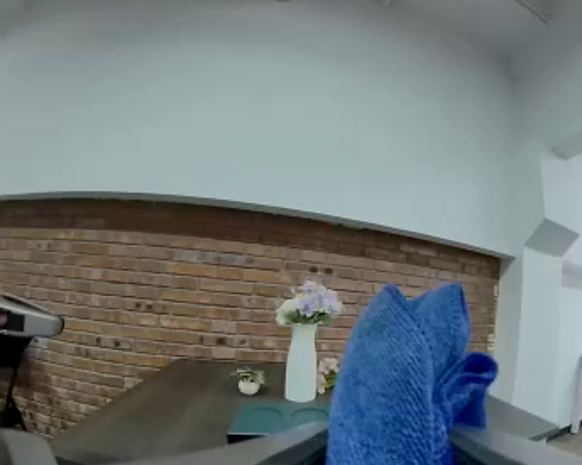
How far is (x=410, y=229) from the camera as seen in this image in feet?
3.596

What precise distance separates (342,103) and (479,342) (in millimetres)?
1493

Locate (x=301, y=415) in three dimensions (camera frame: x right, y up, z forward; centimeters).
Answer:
(-0.2, -35.8, 44.0)

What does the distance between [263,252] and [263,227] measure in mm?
116

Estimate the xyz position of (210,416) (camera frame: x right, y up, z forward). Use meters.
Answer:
(-0.231, -0.426, 0.553)

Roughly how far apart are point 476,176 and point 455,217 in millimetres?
312

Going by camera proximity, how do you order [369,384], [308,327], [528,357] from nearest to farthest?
[369,384], [308,327], [528,357]

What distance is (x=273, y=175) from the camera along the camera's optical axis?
3.789ft

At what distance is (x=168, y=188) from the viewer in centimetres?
114.3

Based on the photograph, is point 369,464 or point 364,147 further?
point 364,147

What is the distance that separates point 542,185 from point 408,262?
2.901 feet

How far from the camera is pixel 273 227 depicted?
1233mm

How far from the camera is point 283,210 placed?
1156 mm

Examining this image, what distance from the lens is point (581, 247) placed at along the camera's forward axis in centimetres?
107.2

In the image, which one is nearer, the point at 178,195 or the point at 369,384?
the point at 369,384

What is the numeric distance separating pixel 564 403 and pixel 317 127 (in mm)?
2559

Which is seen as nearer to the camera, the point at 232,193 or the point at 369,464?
the point at 369,464

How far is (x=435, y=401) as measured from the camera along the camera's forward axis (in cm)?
6.8

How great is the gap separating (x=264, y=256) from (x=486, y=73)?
1.896 meters

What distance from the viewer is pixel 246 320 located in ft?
3.711

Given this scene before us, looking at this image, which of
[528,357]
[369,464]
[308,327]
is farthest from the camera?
[528,357]

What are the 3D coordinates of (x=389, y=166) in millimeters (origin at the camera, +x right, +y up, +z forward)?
(446, 331, 1176)

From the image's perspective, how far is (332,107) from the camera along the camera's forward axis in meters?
1.250
